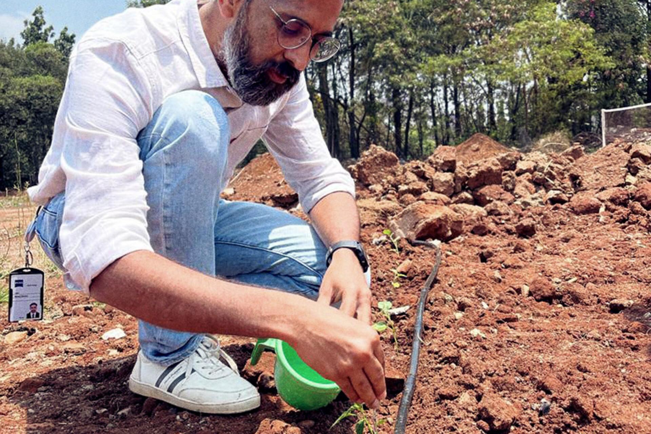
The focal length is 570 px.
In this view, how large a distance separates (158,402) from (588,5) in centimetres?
2083

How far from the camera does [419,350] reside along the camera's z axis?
7.14ft

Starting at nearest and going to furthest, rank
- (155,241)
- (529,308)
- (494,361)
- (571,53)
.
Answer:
(155,241)
(494,361)
(529,308)
(571,53)

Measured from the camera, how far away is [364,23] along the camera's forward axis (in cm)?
2005

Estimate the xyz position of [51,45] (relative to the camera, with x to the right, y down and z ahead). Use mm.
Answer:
(-18058, -11291, 37312)

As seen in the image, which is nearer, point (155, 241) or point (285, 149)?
point (155, 241)

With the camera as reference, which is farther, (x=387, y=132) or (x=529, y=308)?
(x=387, y=132)

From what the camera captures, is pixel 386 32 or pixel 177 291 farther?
pixel 386 32

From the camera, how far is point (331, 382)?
5.48ft

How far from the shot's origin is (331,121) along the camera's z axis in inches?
978

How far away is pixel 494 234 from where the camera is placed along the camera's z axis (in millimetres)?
3701

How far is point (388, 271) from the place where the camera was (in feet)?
10.2

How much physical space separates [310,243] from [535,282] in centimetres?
115

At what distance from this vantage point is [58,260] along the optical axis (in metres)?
1.77

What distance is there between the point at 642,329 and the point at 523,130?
59.1 feet

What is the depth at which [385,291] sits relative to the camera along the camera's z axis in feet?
9.45

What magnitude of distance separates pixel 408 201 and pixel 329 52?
260 centimetres

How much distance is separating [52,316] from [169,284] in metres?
1.99

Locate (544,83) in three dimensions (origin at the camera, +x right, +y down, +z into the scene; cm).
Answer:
(749, -456, 1939)

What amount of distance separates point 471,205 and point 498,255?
3.66 ft

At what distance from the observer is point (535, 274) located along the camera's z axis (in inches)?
109

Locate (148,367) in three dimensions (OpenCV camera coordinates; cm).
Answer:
(-56, 47, 179)

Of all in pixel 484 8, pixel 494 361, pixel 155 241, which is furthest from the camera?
pixel 484 8
